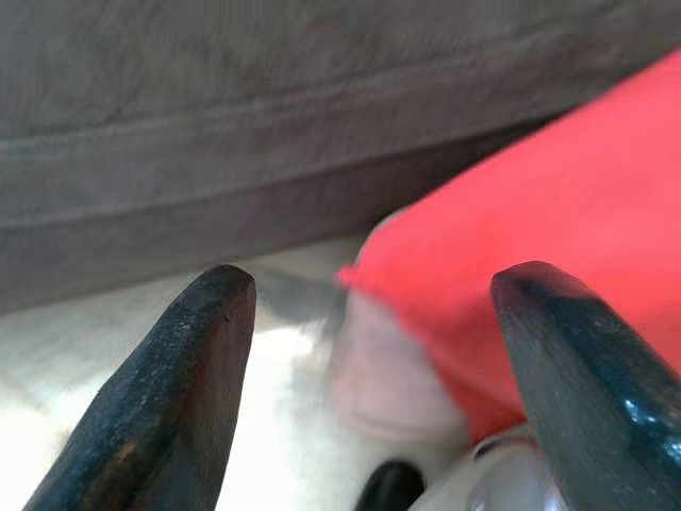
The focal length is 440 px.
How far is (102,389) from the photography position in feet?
0.202

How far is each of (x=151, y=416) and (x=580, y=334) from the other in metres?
0.064

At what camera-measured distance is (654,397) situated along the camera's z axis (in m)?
0.057

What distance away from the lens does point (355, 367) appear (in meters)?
0.343

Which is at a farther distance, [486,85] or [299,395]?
[299,395]

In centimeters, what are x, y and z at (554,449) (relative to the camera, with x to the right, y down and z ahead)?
(3.6, 3.4, 7.4)

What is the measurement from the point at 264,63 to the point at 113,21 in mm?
51

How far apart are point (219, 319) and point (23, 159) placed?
0.145m

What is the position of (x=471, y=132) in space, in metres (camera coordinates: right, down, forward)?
(0.059, -0.057, 0.200)

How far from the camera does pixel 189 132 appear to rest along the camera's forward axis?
17.3 cm

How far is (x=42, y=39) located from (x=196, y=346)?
0.140 meters

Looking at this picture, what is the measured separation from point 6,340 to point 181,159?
486mm

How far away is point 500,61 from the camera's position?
17.5cm

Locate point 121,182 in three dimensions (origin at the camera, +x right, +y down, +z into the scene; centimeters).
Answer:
(-9.5, -3.1, 18.4)

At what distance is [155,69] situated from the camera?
0.511 feet

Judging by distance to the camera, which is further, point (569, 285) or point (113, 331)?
point (113, 331)

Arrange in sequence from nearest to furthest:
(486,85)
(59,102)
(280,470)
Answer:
(59,102) < (486,85) < (280,470)

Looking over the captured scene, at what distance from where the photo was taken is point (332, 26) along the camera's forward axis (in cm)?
15.8

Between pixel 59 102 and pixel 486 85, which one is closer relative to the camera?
pixel 59 102

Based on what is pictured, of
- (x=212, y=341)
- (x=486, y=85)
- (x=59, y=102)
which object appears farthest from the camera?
(x=486, y=85)

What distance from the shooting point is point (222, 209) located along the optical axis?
21.7 centimetres

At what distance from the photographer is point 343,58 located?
0.165m

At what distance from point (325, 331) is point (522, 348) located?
0.463m
